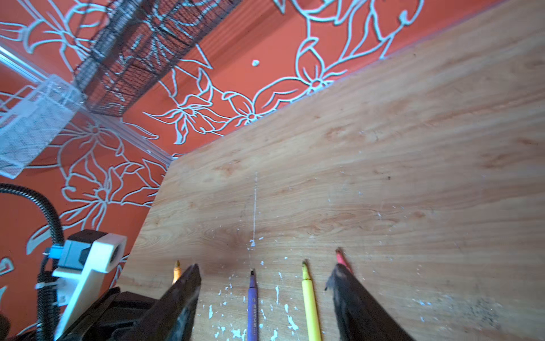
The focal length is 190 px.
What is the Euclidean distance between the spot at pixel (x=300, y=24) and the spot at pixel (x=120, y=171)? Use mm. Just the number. 796
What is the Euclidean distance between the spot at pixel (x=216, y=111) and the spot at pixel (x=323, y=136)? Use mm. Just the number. 400
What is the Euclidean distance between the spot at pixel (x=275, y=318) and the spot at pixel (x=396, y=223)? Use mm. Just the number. 220
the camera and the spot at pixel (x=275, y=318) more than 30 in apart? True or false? False
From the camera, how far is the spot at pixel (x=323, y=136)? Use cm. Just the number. 41.7
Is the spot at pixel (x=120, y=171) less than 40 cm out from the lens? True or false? False
